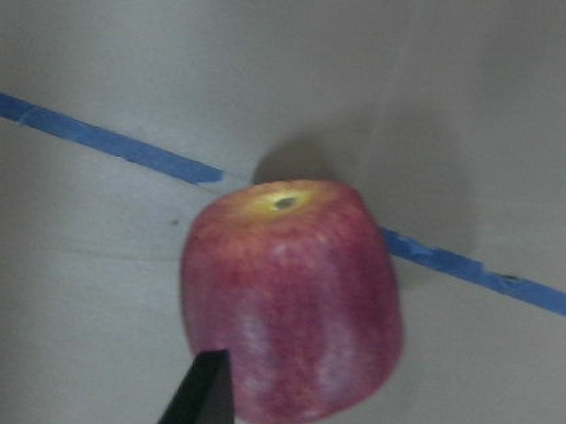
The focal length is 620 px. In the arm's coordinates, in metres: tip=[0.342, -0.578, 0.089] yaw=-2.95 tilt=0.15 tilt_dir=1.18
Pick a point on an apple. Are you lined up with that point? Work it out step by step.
Apple: pixel (290, 287)
Where the gripper would land: (420, 235)
Gap right in the image ≈ -0.040 m
Gap up in the image ≈ 0.005 m, ignoring height (the point only appears below the landing spot because of the viewpoint)
Image right, in the arm's axes = (cos(yaw), sin(yaw)) = (cos(-2.95), sin(-2.95)) = (-0.982, -0.190)
Image up, in the arm's axes = (-sin(yaw), cos(yaw)) = (0.190, -0.982)
Move = gap right × image right + gap up × image up = -0.040 × (-0.982, -0.190) + 0.005 × (0.190, -0.982) = (0.040, 0.003) m
Target = tip + move = (0.342, -0.578) + (0.040, 0.003) = (0.382, -0.575) m
Length of the move = √(0.040² + 0.003²) = 0.040 m
Lined up (within 0.02 m)? 0.040 ≥ 0.02, so no
